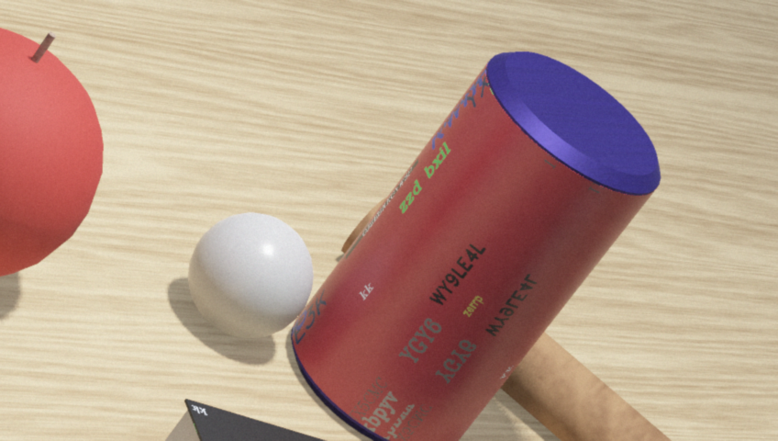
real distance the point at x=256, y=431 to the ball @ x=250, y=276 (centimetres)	7.4
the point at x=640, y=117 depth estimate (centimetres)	149.8
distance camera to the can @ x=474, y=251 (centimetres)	110.6
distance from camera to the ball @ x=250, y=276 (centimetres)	111.6
